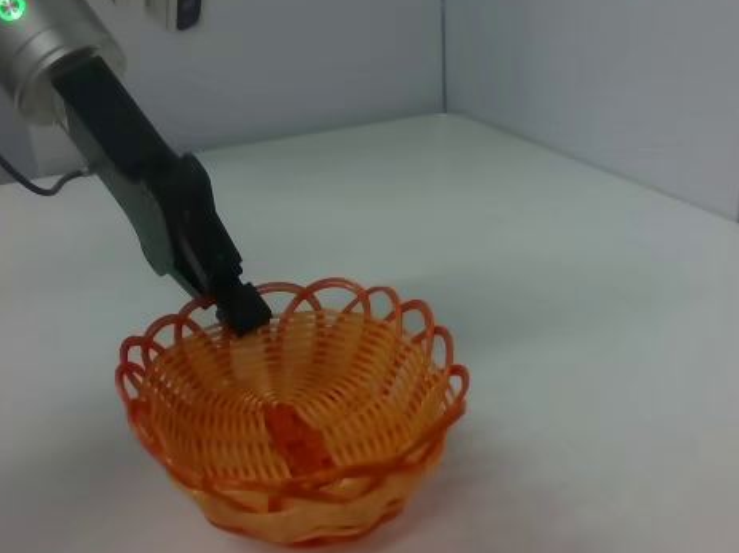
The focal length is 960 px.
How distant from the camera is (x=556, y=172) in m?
0.791

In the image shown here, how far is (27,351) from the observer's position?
0.539 meters

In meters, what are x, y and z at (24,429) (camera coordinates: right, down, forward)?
(-0.165, 0.073, 0.462)

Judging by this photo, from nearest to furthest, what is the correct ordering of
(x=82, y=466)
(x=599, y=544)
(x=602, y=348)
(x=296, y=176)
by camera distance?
1. (x=599, y=544)
2. (x=82, y=466)
3. (x=602, y=348)
4. (x=296, y=176)

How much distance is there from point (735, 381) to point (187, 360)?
26.0cm

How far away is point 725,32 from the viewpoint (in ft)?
2.088

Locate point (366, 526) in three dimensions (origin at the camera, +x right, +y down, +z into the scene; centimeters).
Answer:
(-0.1, 9.5, 36.6)

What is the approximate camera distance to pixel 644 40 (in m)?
0.708

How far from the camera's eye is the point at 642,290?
0.572 m

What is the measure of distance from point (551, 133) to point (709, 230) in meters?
0.218

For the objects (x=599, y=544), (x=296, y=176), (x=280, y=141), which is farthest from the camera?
(x=280, y=141)

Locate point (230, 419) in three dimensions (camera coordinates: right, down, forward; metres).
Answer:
(-0.061, 0.063, 0.425)

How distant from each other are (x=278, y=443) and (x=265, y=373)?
0.135ft

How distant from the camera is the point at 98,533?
0.385m

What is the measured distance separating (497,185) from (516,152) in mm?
95

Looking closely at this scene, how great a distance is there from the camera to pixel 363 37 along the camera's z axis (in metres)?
0.937

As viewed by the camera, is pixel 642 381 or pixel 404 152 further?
pixel 404 152

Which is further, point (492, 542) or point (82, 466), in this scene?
point (82, 466)

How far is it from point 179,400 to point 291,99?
0.560m

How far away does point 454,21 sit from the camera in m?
0.944

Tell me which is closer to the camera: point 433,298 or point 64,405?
point 64,405

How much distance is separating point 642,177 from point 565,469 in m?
0.389

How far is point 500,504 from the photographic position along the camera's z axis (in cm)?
38.9
